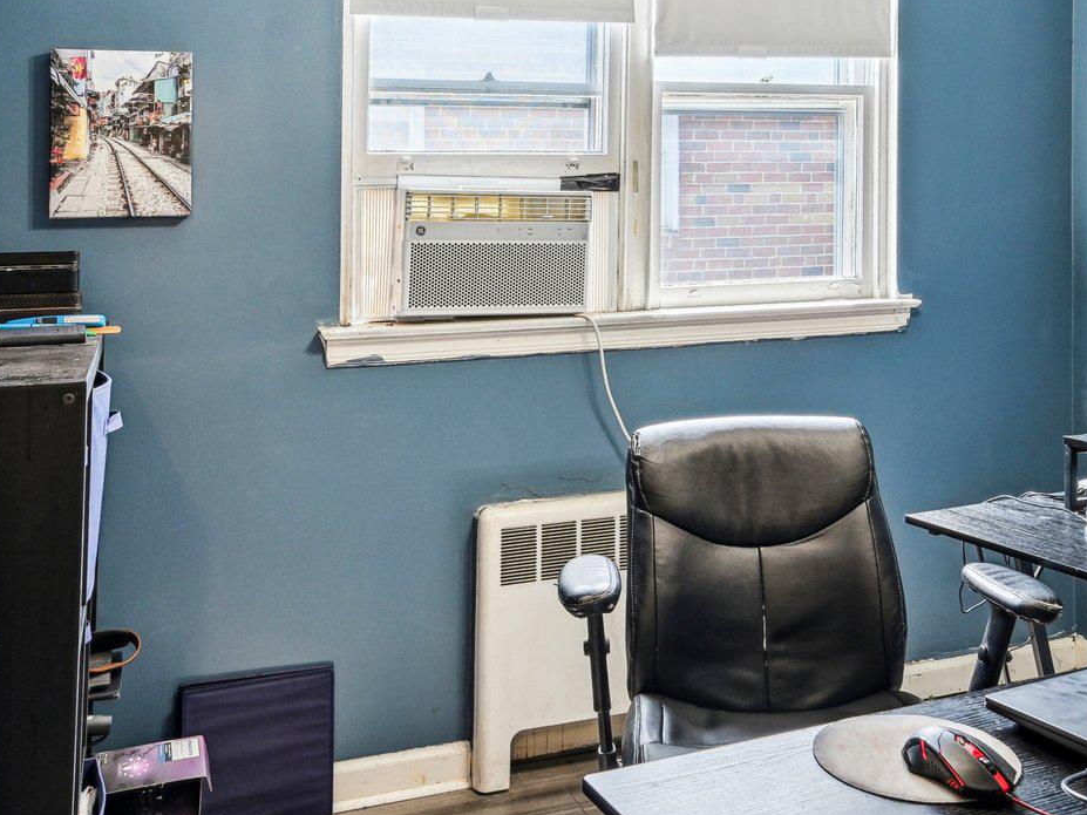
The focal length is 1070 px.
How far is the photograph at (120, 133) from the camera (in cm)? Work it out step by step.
Edges: (120, 50), (120, 219)
Physical size ≈ 35.8 cm
Size in pixels = 219 - 50 = 169 px
Distance from the camera = focal length * physical size / size in pixels = 1070 * 35.8 / 169 = 226.7 cm
